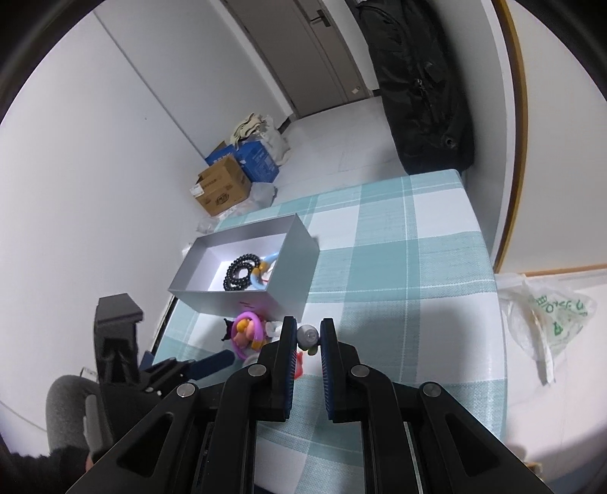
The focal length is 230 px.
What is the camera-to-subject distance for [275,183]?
142.3 centimetres

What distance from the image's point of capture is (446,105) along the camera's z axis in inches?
10.80

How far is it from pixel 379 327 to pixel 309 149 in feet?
5.320

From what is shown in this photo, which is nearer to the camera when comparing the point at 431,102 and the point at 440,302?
the point at 440,302

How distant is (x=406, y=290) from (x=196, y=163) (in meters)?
1.415

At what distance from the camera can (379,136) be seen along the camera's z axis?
4.118 ft

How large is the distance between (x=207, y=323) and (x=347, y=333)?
19.8cm

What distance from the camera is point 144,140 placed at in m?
0.871

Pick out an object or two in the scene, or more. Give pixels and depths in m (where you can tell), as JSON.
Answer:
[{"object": "black bag", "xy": [425, 84], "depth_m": 0.258}, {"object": "plastic bag", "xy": [546, 315]}, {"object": "badge", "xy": [308, 335], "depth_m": 0.121}]

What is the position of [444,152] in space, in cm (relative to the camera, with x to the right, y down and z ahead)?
(24.3, -19.8, 33.3)

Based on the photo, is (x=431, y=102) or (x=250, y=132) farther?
(x=250, y=132)

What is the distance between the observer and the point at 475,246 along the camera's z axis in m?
0.186

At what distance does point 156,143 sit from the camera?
37.01 inches

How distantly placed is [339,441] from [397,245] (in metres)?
0.195

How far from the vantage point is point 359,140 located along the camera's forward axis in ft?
4.368

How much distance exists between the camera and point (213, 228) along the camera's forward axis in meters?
1.188

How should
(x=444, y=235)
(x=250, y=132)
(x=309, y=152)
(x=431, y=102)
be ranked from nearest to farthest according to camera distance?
(x=444, y=235) < (x=431, y=102) < (x=250, y=132) < (x=309, y=152)

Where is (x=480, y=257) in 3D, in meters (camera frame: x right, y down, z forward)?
(0.161, -0.006, 0.177)
